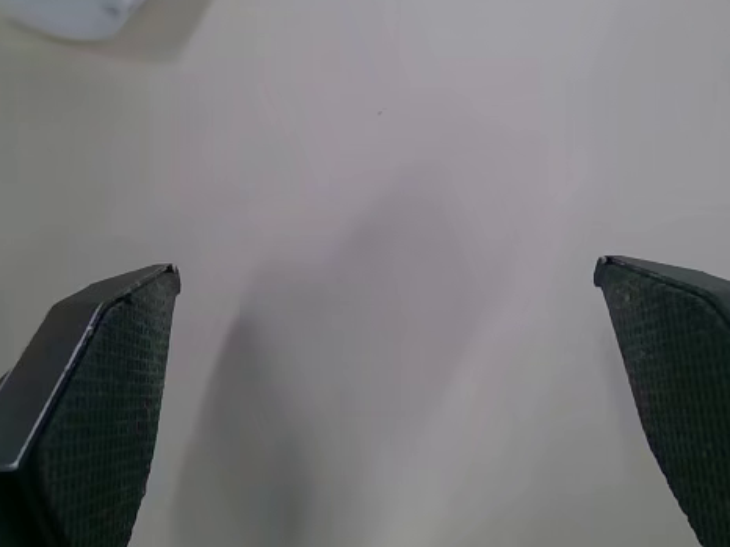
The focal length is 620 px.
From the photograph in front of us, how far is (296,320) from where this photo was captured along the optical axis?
123 millimetres

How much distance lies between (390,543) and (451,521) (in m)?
0.012

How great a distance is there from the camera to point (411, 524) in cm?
11.1

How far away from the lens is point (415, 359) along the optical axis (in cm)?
12.5

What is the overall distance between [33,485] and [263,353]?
0.208 ft

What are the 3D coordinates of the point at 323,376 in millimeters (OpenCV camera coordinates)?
(-8, 20, 119)

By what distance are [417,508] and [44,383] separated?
0.238 feet

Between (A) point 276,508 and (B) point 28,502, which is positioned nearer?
(B) point 28,502

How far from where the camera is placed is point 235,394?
11.3 centimetres

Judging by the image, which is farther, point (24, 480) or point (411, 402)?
point (411, 402)

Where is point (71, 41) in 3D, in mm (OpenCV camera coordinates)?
(-72, -57, 146)

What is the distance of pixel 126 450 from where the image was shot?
73 millimetres

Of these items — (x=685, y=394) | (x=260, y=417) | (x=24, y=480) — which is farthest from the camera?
(x=260, y=417)

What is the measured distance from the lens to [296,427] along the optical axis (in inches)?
4.48

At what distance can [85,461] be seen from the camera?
0.211ft

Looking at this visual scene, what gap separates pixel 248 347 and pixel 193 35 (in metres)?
0.087

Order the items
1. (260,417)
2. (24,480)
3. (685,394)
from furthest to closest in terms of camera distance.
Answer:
(260,417)
(685,394)
(24,480)

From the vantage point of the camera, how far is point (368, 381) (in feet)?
0.397

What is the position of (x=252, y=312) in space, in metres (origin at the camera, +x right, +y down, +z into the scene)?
(-0.022, 0.008, 0.121)

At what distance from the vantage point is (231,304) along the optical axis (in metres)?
0.121

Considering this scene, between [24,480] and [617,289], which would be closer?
[24,480]
